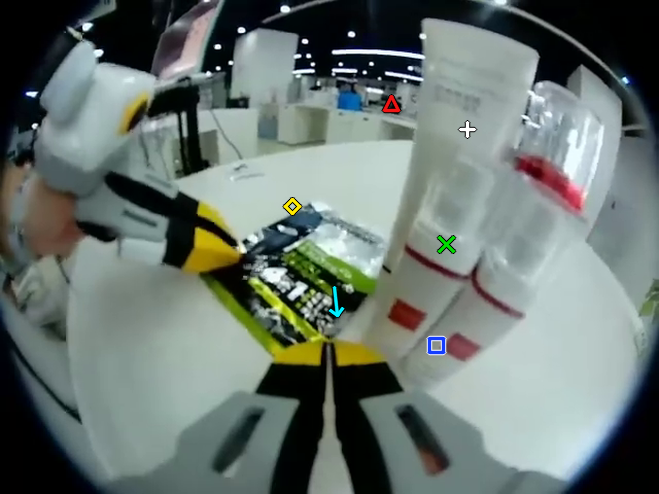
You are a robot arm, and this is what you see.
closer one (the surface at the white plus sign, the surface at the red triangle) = the surface at the white plus sign
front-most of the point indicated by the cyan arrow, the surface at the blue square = the surface at the blue square
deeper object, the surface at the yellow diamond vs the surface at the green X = the surface at the yellow diamond
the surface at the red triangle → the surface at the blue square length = 498.2 centimetres
